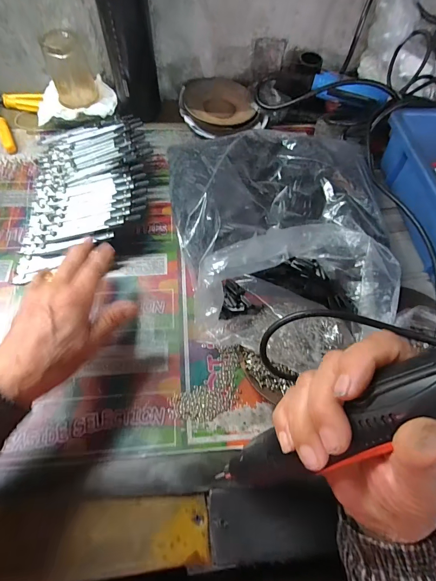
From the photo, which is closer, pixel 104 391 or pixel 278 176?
pixel 104 391

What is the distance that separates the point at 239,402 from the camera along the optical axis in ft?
0.992

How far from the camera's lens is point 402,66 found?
18.59 inches

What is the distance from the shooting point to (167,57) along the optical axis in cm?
49.5

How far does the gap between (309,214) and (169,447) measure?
30.6 centimetres

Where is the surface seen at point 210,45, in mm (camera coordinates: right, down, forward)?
(-12, -378, 486)

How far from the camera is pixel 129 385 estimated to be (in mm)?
307

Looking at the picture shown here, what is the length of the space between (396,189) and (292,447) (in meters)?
0.396

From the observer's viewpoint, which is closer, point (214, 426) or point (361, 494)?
point (361, 494)

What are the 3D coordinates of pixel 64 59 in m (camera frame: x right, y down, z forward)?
(-0.212, -0.319, 0.434)

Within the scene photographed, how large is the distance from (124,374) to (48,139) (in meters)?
0.363

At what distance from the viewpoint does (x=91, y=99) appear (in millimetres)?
485

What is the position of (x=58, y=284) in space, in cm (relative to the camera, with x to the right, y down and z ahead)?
(-13.1, -0.5, 25.8)

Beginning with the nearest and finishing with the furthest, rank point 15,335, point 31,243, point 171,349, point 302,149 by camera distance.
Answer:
point 15,335, point 171,349, point 31,243, point 302,149

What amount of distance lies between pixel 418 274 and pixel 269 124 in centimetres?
32.5

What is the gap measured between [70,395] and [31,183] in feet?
0.996

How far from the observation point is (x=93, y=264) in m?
0.284

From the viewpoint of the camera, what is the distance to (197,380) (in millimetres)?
312

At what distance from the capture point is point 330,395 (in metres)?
0.162

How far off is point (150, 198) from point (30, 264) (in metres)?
0.170

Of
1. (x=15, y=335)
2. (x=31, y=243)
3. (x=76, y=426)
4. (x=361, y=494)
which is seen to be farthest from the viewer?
(x=31, y=243)

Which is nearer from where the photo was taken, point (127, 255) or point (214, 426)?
point (214, 426)

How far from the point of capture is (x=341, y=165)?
39.4 cm
